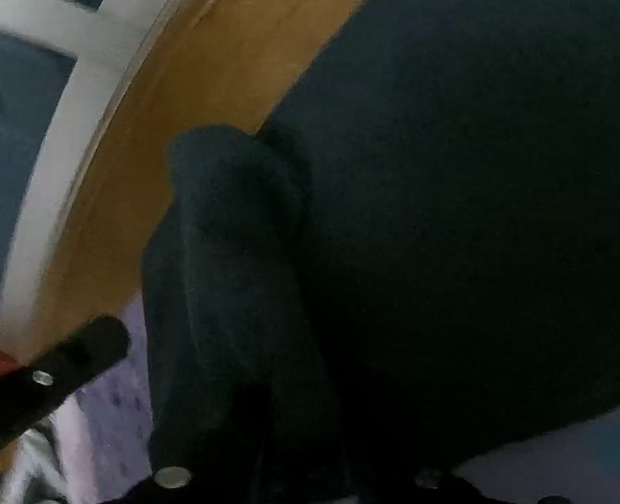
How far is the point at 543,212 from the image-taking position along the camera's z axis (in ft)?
0.381

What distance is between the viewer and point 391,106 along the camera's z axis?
5.81 inches

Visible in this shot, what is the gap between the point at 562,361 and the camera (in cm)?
10.9

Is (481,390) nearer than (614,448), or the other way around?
(614,448)

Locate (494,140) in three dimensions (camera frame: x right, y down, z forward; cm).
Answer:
(5.9, -3.6, 12.5)

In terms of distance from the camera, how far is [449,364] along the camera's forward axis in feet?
0.436

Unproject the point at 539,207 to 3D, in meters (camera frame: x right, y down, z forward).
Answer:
(0.069, -0.015, 0.117)

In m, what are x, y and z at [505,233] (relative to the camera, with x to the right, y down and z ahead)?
(0.060, -0.006, 0.123)

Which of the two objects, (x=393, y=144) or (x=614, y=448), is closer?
(x=614, y=448)

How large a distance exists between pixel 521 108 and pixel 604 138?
0.029 m

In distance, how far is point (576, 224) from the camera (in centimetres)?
11.0

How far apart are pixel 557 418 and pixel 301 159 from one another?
0.441ft

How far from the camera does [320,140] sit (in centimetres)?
16.8

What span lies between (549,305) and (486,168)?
4.7cm

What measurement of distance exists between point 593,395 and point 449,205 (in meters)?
0.075

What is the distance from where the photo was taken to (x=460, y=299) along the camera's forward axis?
0.433 feet

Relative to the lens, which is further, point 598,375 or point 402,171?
point 402,171

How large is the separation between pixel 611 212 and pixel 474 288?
5.1 centimetres

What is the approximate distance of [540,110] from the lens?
11.6cm

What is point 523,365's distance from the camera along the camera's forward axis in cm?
11.7
